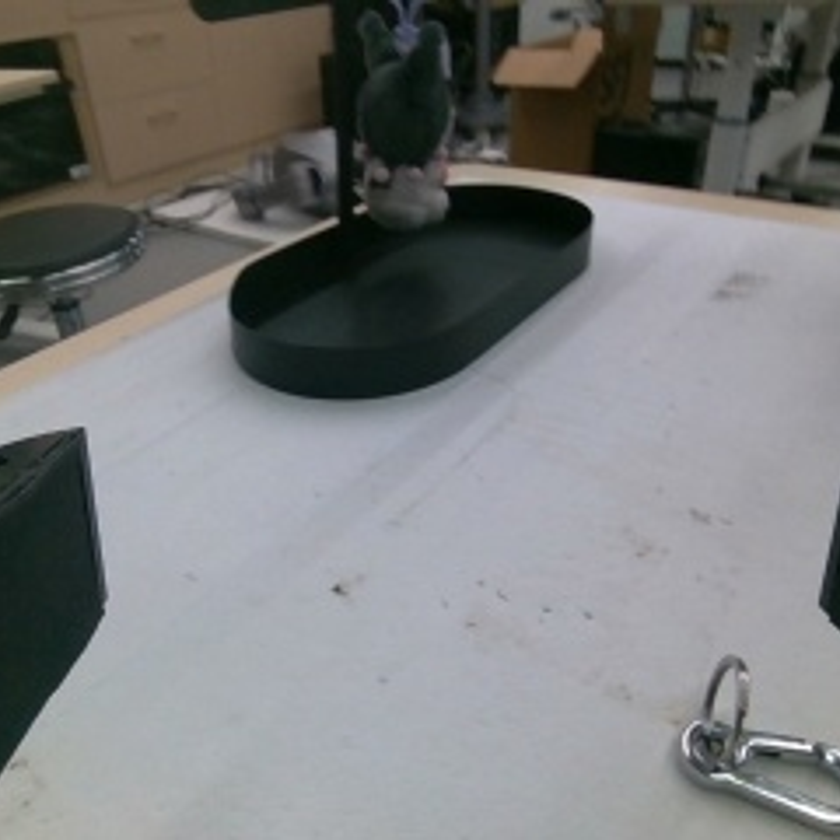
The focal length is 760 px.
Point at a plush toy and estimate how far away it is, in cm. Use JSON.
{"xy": [404, 92], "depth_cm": 46.2}
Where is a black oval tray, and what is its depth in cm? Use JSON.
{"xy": [372, 306], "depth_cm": 48.3}
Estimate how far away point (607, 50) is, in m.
2.22
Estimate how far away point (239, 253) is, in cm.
241.3
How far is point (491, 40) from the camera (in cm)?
340.9
